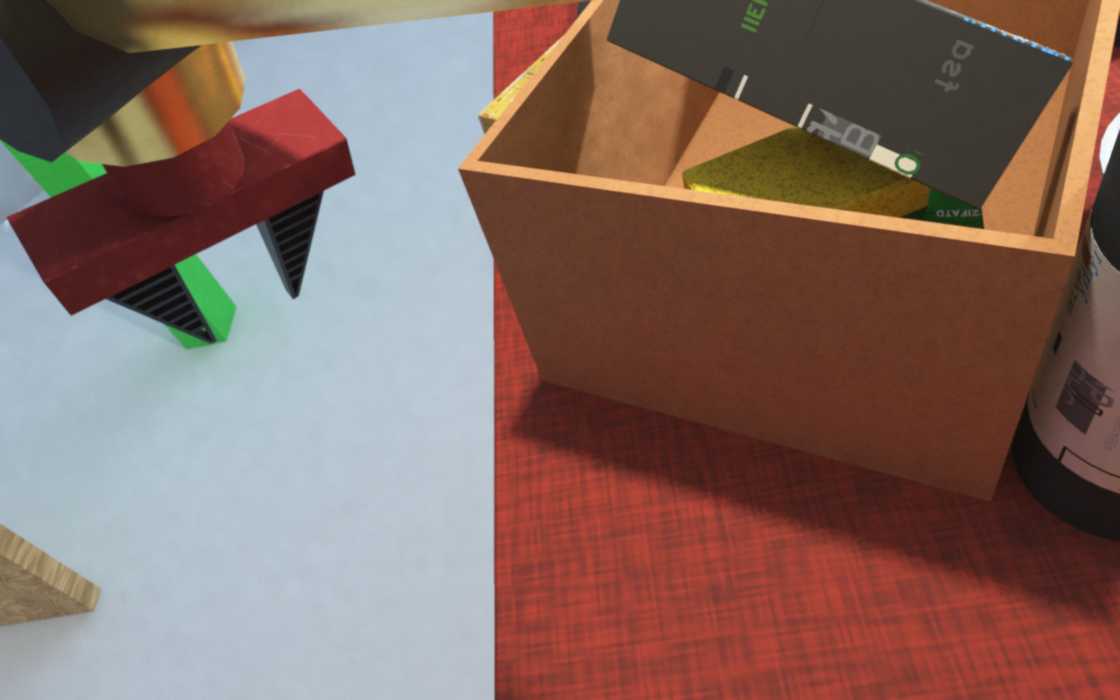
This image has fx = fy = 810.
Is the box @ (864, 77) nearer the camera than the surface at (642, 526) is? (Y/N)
Y
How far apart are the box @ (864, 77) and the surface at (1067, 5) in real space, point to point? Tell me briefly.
Estimated: 31.6 cm.
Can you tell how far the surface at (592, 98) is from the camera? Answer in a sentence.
Its depth is about 48.3 cm.
